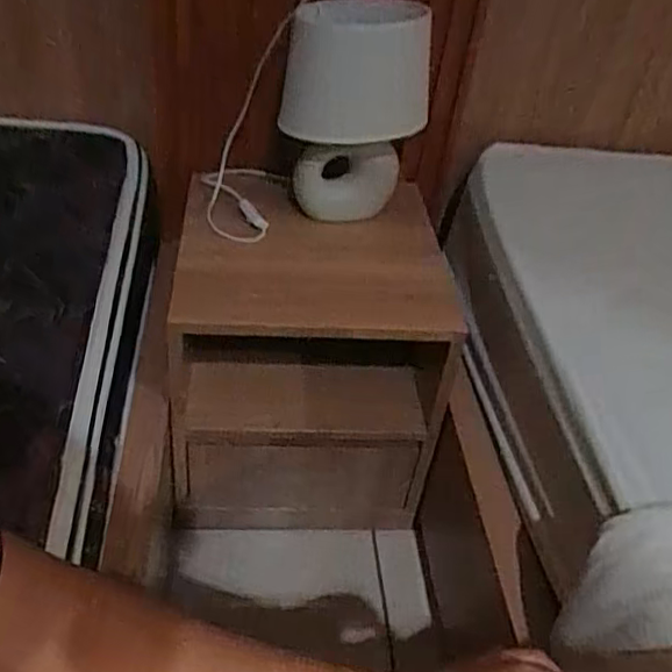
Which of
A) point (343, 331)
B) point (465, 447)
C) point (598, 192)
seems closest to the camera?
point (343, 331)

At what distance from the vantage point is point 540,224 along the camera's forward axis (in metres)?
1.370

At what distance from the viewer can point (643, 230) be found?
1270 millimetres

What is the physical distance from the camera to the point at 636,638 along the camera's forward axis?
1.985 feet

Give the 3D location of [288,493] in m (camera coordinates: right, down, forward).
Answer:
(-0.075, 0.249, 1.117)

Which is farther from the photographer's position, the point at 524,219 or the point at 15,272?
the point at 524,219

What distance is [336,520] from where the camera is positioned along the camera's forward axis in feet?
3.788

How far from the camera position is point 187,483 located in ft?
3.569

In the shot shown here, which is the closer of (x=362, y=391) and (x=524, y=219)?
(x=362, y=391)

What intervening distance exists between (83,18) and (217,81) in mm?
265

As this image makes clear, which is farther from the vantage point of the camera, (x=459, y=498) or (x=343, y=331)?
(x=459, y=498)

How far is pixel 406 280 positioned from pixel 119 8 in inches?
25.37

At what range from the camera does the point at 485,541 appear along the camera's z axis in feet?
3.567

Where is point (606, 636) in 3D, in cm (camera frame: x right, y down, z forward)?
(23.2, 25.8, 62.6)

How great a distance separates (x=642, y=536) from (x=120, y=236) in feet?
2.343

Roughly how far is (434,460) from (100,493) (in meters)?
0.528

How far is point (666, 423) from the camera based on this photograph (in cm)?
95.8

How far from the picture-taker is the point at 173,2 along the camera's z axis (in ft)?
3.415

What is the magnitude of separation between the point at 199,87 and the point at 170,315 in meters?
0.438

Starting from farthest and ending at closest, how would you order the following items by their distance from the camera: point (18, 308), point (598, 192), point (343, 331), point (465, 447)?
1. point (598, 192)
2. point (465, 447)
3. point (343, 331)
4. point (18, 308)

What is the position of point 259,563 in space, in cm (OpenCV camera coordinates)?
(-12.7, 37.5, 116.7)

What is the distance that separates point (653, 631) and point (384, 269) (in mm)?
574

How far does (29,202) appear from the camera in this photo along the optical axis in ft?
3.162
